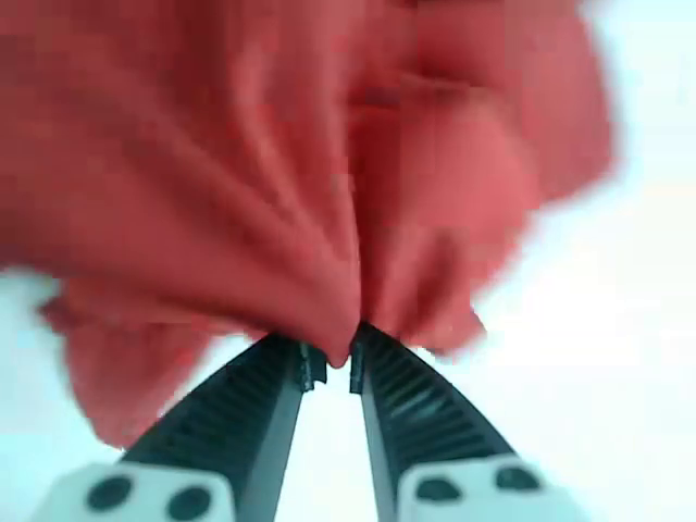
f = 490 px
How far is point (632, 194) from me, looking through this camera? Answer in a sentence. The camera is separated from point (632, 194) by 178 mm.
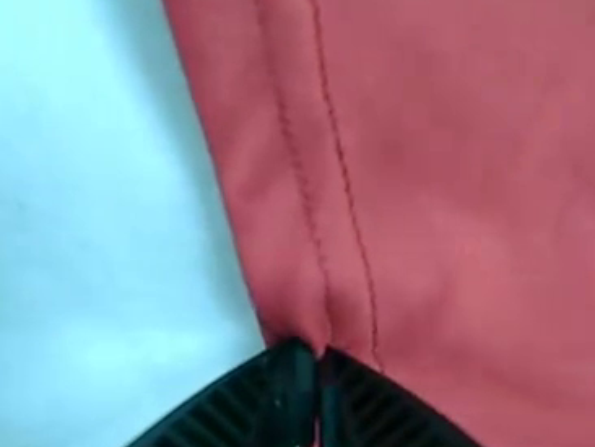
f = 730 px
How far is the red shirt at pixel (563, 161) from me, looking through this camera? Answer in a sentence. The camera is separated from the red shirt at pixel (563, 161) by 121 mm.
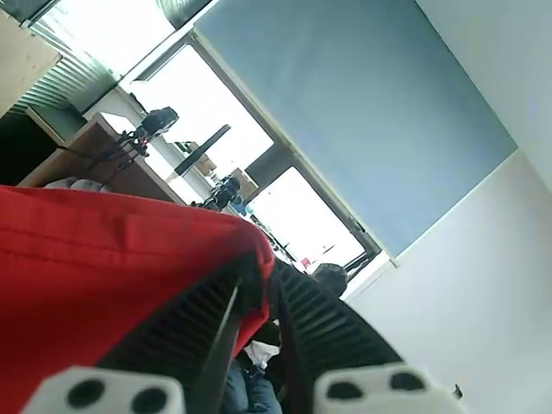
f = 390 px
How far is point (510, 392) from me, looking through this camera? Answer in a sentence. The camera is separated from point (510, 392) by 2957 mm.
